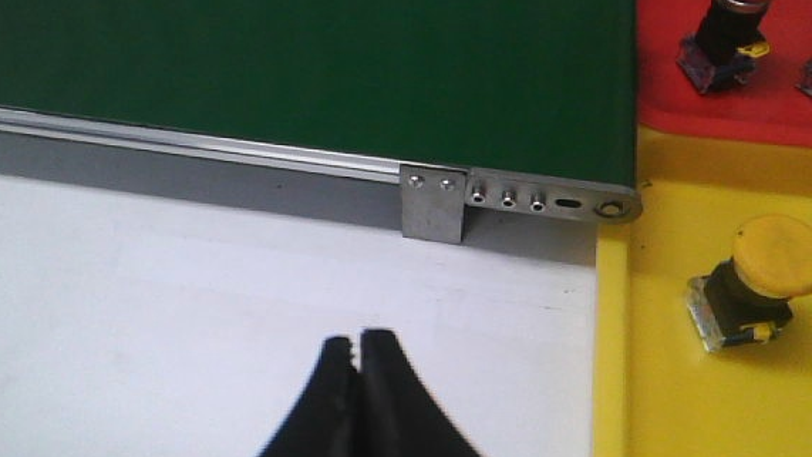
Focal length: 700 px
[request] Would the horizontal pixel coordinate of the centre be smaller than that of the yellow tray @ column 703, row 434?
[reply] Yes.
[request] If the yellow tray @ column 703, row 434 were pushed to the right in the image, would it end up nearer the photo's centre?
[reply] No.
